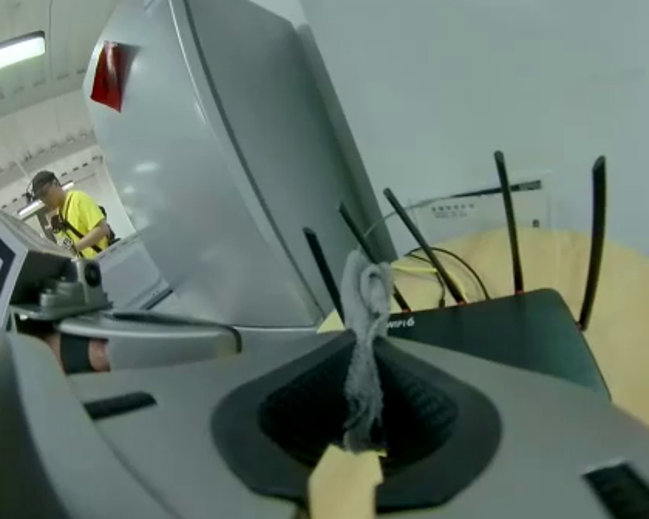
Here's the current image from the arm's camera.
Is point (353,379) less than 300 mm away from where the picture was taken? Write 1 for yes and 0 for no.
1
In this picture, how far from the camera is point (246,124)?
397 mm
Pick the farther one: point (349,203) or point (272,365).
point (349,203)
Can you measure point (393,94) to point (246,124)?
325 mm
How much distance separates the camera from point (169,187)?
451 mm
